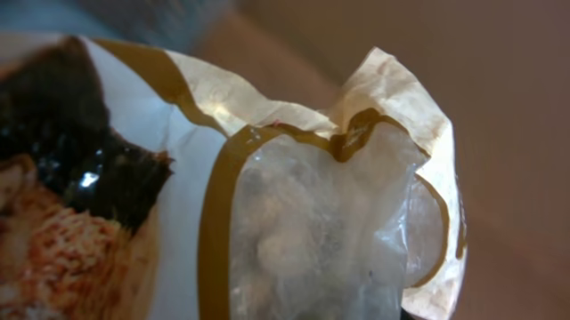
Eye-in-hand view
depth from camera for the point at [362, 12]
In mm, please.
514mm
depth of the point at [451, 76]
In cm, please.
52.0cm
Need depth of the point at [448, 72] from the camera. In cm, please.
51.7cm
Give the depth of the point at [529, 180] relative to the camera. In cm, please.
60.4cm
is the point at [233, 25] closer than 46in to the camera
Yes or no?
yes
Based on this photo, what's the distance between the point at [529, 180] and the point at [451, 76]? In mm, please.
302mm
